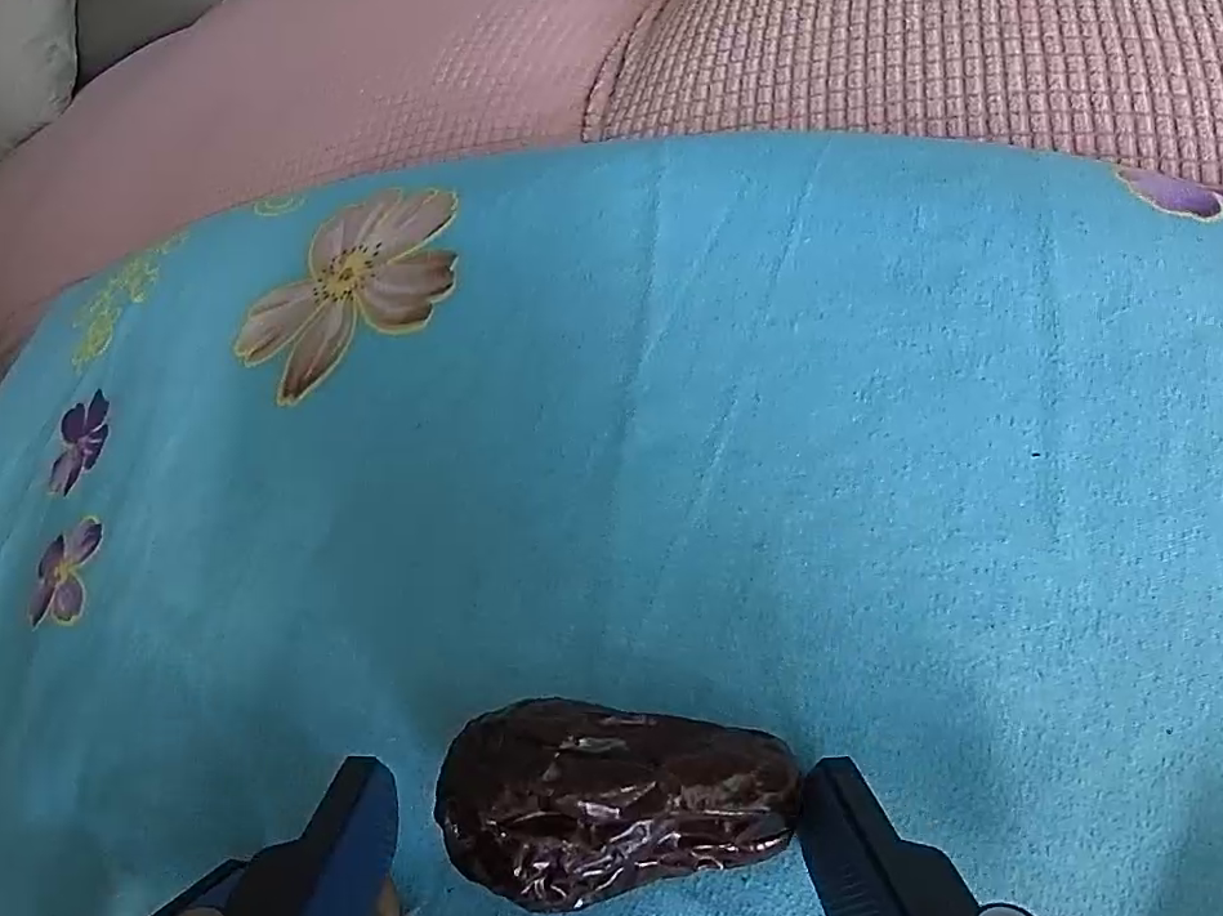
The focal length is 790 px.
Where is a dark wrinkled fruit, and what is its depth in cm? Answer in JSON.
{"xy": [614, 801], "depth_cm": 10.5}
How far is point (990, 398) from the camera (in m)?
0.132
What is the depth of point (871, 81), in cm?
20.5
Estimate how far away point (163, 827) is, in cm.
17.1
